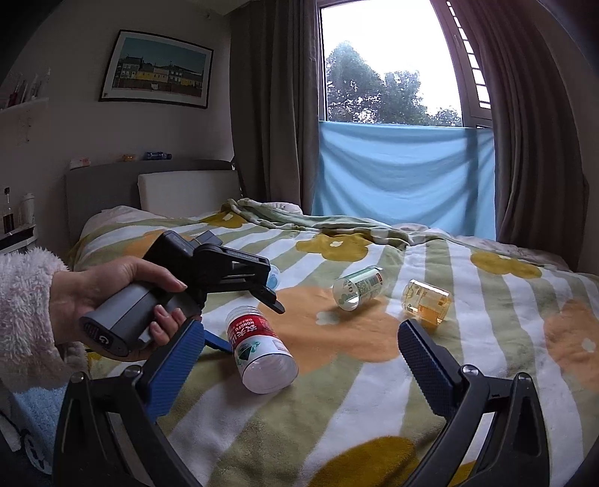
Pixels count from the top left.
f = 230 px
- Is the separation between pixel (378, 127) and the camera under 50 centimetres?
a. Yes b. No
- b
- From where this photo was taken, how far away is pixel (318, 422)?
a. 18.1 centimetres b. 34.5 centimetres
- a
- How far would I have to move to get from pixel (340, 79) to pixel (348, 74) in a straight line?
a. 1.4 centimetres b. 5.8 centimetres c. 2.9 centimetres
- b
